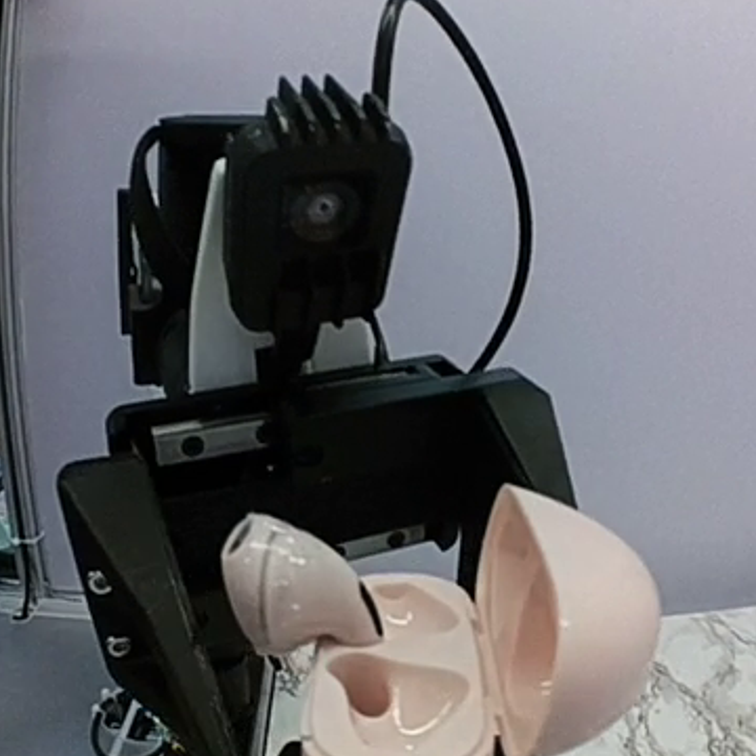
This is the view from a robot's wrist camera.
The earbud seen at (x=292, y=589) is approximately 16 mm in width.
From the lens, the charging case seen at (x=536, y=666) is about 71 mm away.
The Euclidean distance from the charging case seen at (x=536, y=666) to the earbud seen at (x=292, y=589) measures 29 mm.
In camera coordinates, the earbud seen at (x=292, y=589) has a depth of 82 mm.
